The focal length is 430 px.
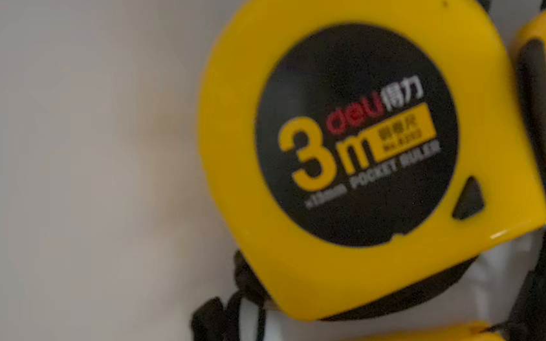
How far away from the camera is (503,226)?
0.237 ft

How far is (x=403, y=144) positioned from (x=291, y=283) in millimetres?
32

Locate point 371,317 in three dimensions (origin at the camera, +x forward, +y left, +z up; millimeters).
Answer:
(104, -24, -35)

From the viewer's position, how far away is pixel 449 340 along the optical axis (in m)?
0.09

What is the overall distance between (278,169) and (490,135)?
3.7cm

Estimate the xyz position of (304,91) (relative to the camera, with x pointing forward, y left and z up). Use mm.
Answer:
(78, -6, 12)

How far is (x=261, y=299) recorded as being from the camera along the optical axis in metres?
0.11

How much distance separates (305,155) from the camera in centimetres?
7.9

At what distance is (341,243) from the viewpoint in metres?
0.08

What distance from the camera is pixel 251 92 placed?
80 mm

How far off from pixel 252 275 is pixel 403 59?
5.6 centimetres

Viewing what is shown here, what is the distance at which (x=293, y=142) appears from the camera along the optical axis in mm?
79

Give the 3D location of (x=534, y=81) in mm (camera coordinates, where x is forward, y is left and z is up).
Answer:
(70, -44, 15)

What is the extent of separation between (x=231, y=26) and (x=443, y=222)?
0.154 ft

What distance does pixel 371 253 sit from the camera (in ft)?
0.26

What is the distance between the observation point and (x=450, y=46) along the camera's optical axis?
0.07 metres

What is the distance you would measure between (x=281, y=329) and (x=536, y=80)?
3.08 inches

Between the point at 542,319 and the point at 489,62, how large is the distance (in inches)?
2.23
